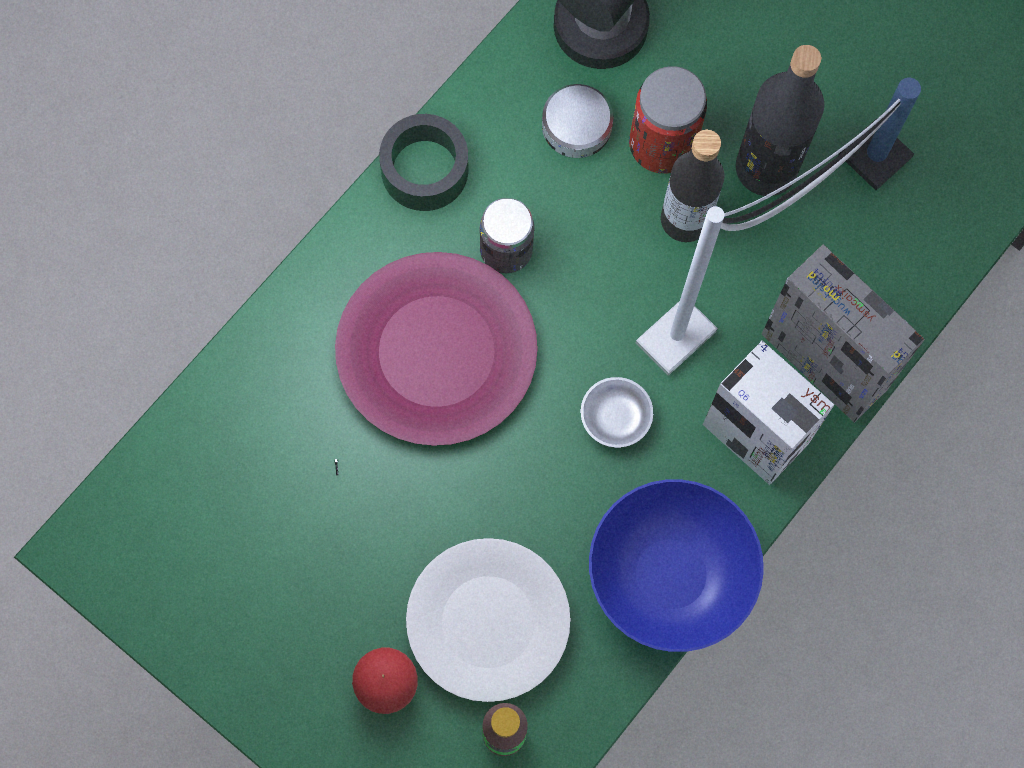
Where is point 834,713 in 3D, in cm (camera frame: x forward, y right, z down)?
(310.4, 51.7, 52.8)

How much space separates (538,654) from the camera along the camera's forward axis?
7.093 ft

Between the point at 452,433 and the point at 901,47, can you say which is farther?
the point at 901,47

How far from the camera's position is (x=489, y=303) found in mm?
2277

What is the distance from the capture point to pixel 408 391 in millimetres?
2251

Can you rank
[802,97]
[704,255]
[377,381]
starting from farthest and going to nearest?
[377,381] > [802,97] > [704,255]

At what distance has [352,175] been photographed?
3.346m

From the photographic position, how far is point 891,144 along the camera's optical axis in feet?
7.484

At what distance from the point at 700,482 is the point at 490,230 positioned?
1.236 ft

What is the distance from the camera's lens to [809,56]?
2051 millimetres

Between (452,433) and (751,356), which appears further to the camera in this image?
(452,433)

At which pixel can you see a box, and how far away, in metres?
(840,333), 2.083 metres

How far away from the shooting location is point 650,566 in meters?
2.199

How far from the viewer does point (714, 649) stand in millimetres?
3129

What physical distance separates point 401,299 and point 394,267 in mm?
38

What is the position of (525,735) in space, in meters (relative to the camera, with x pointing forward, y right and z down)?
(2.061, 0.014, 0.374)

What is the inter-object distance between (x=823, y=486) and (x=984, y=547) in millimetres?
280

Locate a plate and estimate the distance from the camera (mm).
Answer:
(436,348), 2266 mm

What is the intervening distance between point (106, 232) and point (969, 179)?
157.9 centimetres
